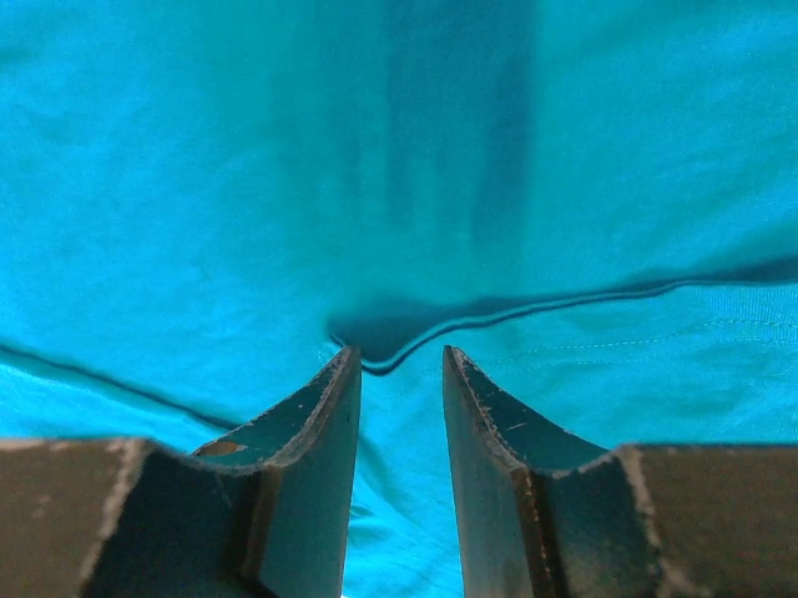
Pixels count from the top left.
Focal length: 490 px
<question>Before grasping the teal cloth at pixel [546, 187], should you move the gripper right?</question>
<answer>yes</answer>
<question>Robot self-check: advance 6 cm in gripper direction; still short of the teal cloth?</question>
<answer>no</answer>
